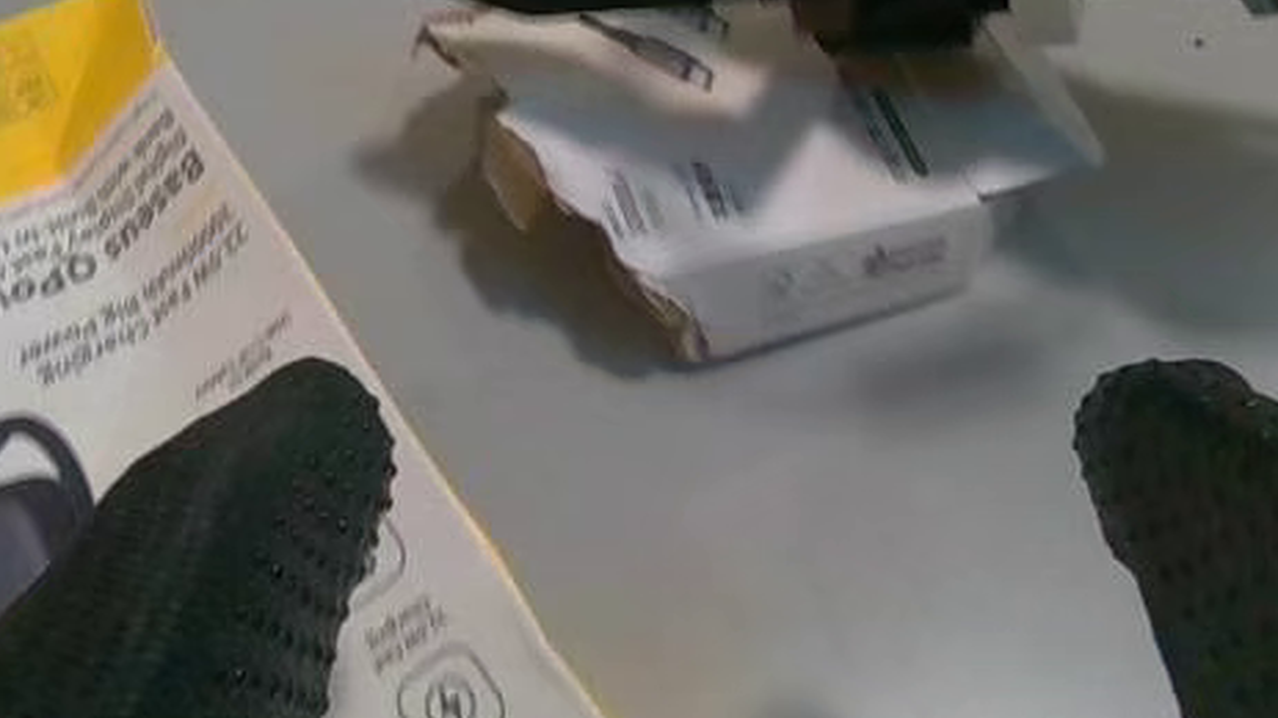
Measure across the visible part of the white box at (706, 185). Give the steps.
True span ~ 10.5 cm
Edges: (491, 188), (1035, 182)
Apparent span = sqrt((1035 - 491)**2 + (188 - 182)**2) = 544 px
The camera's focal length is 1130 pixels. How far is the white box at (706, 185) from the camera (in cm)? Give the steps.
Depth = focal length * true span / apparent span = 1130 * 10.5 / 544 = 21.8 cm
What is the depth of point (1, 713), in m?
0.06
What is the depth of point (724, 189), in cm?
20.5
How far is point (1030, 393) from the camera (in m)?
0.20
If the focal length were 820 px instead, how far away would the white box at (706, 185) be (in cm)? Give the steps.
Depth = focal length * true span / apparent span = 820 * 10.5 / 544 = 15.8 cm
